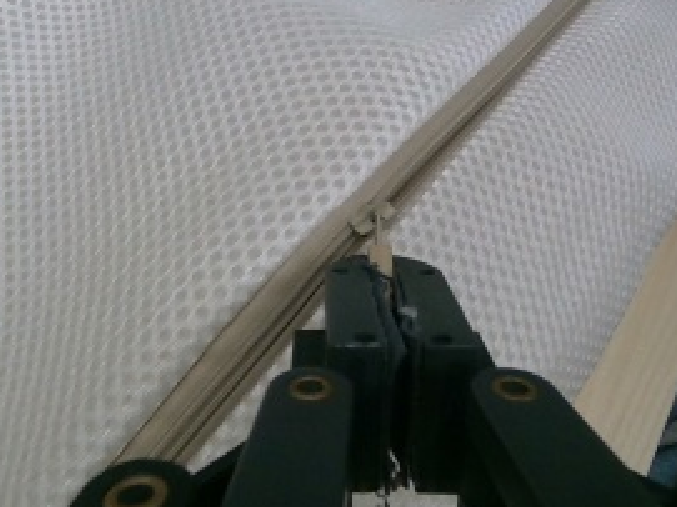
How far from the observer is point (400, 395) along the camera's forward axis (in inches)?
3.33

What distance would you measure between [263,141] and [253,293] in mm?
51

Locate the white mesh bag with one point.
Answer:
(56, 191)

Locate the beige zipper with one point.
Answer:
[480,116]

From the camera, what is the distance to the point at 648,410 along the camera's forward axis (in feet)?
0.672

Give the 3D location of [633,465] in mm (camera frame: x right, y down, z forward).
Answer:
(106, 76, 192)

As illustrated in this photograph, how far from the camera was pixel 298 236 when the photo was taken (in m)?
0.127

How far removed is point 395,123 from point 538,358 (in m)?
0.078

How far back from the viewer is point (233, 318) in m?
0.116

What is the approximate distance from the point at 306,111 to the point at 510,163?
2.62 inches

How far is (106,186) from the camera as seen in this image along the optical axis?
16.7 cm

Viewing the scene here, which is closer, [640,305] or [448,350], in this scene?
[448,350]

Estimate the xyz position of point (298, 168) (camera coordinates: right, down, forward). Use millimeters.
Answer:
(-10, -22, 141)

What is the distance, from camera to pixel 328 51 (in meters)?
0.167

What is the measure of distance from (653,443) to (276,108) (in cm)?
18.0

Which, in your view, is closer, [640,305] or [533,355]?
[533,355]

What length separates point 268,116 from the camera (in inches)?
6.18

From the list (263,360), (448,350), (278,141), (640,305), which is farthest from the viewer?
(640,305)

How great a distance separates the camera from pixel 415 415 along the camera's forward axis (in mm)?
79
